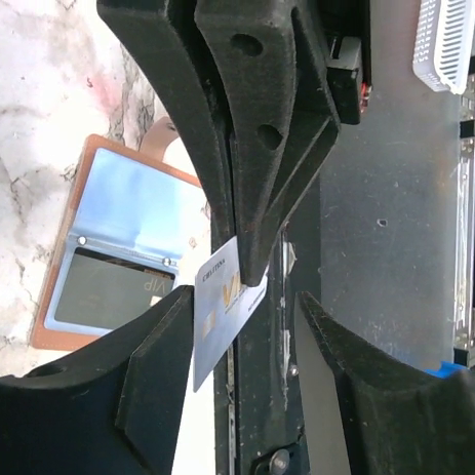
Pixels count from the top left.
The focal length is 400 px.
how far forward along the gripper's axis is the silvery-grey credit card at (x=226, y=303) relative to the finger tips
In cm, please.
0.8 centimeters.
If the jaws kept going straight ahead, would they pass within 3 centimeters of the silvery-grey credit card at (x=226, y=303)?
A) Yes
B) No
A
